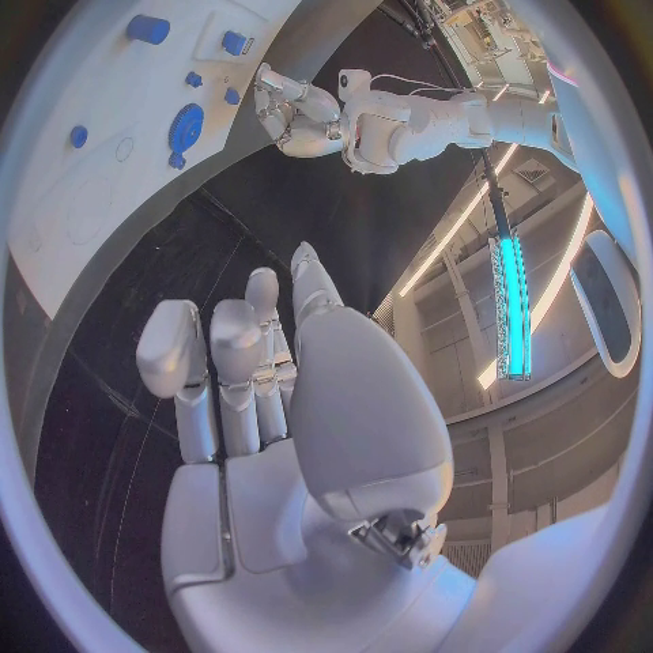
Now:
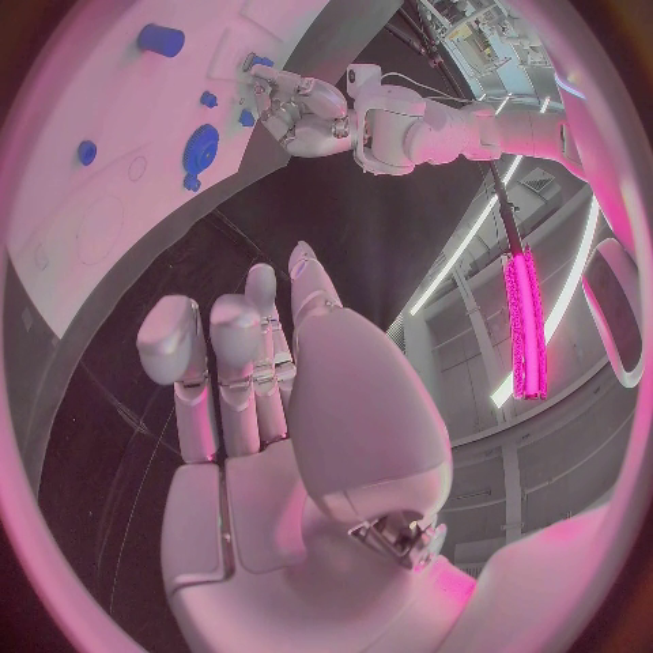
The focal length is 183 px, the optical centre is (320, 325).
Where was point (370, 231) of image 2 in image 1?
[359, 211]
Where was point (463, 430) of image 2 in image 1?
[450, 410]
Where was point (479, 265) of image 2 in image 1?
[469, 250]
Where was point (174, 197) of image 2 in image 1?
[160, 176]
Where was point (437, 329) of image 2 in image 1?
[426, 312]
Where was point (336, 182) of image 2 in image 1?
[325, 161]
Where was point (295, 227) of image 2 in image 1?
[283, 207]
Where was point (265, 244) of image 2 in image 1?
[253, 223]
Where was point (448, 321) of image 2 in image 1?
[437, 304]
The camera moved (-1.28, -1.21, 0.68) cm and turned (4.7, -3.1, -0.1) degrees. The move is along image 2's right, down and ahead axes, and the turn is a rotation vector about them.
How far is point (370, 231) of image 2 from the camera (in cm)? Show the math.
Match in image 1: (359, 211)
Lens distortion: too large to triangulate
Depth ≈ 106.6 cm
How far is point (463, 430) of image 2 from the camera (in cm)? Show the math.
Match in image 1: (450, 410)
Lens distortion: too large to triangulate
Depth ≈ 183.2 cm
